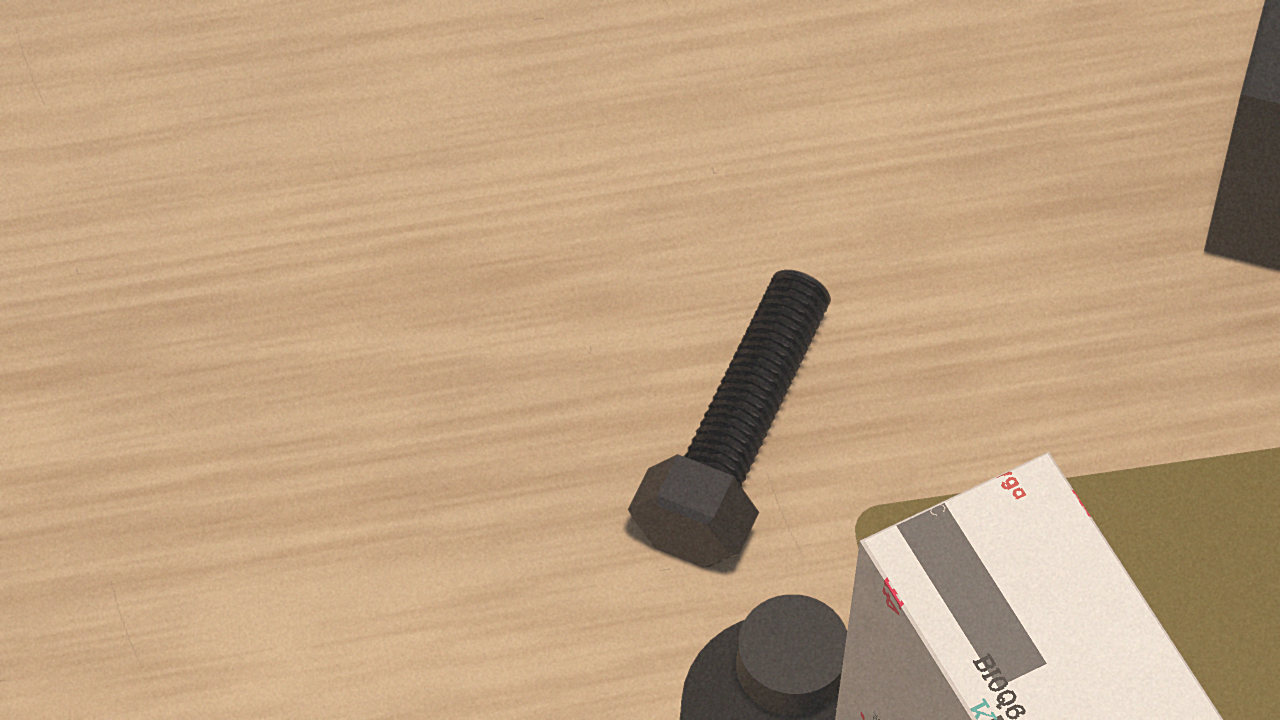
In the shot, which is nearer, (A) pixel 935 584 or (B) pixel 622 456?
(A) pixel 935 584

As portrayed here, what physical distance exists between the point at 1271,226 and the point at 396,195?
269 mm

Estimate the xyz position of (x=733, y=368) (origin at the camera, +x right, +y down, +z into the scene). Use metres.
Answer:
(0.028, 0.003, 1.593)

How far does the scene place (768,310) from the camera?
1602 mm

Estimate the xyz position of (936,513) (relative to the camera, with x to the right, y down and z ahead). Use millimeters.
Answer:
(72, 37, 1286)

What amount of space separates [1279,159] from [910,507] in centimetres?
15.1

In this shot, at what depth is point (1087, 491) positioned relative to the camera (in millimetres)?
1598

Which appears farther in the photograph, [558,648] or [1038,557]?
[558,648]

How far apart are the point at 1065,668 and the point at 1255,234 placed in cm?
38.3

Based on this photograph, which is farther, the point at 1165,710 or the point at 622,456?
the point at 622,456

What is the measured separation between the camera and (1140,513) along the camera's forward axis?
1595mm

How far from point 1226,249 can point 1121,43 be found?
8.4cm

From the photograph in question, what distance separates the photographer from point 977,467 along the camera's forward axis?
1.602 m

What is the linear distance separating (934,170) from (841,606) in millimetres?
156

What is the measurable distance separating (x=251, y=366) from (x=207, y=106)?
0.310 feet

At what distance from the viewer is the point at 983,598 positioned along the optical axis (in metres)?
1.275

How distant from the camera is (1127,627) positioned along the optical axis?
1273mm

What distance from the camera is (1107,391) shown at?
161.6cm

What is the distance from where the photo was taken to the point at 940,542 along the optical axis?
50.50 inches

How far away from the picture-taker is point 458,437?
5.256 ft

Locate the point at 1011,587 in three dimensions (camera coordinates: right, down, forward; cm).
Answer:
(8.9, 5.5, 127.7)
